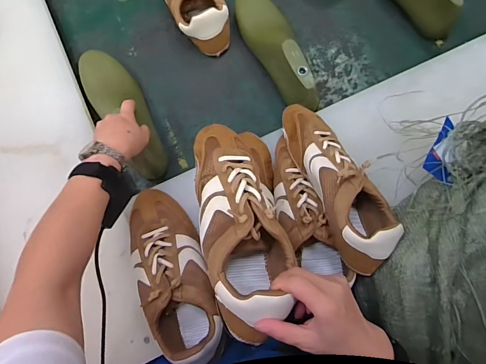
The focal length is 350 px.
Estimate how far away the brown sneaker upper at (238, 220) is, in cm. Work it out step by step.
Edge pixels: (210, 125), (263, 342)
True size ≈ 26.6 cm
Apparent size = √((263 − 210)² + (342 − 125)²) = 223 px
Depth = focal length × true size ÷ apparent size = 350 × 26.6 ÷ 223 = 41.7 cm
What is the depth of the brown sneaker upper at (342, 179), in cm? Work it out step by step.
Edge pixels: (285, 108), (384, 260)
True size ≈ 25.9 cm
Apparent size = √((384 − 285)² + (260 − 108)²) = 181 px
Depth = focal length × true size ÷ apparent size = 350 × 25.9 ÷ 181 = 50.1 cm
